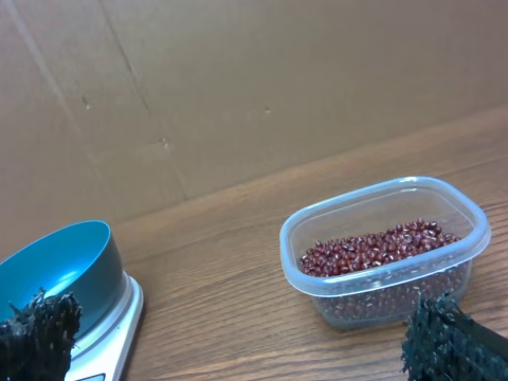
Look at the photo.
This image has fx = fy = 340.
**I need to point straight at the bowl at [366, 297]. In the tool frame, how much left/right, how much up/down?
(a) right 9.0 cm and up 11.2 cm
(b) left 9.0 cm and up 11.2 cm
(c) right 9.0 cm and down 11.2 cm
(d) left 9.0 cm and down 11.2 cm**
c

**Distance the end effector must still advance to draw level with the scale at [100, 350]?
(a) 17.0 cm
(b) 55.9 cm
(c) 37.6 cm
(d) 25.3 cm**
a

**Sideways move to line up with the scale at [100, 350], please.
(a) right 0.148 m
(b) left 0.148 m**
b

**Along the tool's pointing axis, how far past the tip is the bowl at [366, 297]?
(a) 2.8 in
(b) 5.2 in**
b

